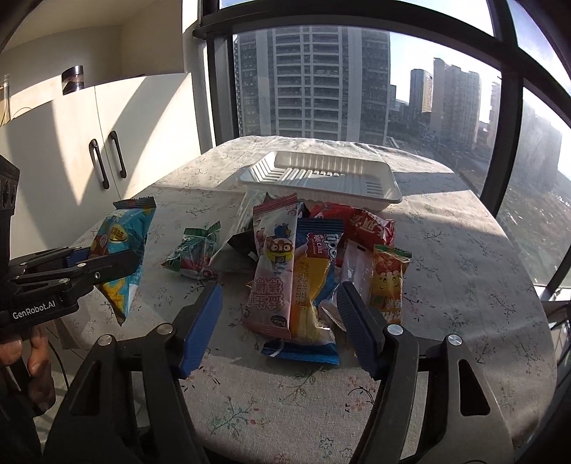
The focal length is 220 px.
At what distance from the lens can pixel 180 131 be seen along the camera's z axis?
0.64 meters

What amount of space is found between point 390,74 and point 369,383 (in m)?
0.83

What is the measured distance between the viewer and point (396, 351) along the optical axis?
0.197 ft

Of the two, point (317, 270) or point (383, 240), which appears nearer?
point (317, 270)

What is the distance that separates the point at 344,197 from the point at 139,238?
0.28m

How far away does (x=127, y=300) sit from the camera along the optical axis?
0.13m

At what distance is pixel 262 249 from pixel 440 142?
82.3 centimetres

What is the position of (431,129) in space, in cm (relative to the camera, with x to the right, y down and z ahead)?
(55.6, -36.4, 60.0)

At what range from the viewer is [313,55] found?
59.5cm

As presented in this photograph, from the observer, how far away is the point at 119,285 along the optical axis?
130mm

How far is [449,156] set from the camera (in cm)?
62.4

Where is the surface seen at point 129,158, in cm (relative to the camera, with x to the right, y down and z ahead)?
(-39.6, -18.8, 46.8)

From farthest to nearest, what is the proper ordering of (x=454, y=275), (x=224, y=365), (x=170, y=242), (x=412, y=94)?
1. (x=412, y=94)
2. (x=170, y=242)
3. (x=454, y=275)
4. (x=224, y=365)

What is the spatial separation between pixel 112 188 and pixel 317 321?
555 mm

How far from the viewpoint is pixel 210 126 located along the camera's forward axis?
0.77 metres

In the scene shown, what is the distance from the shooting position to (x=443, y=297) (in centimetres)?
18.9

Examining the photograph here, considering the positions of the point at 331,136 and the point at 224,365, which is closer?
the point at 224,365
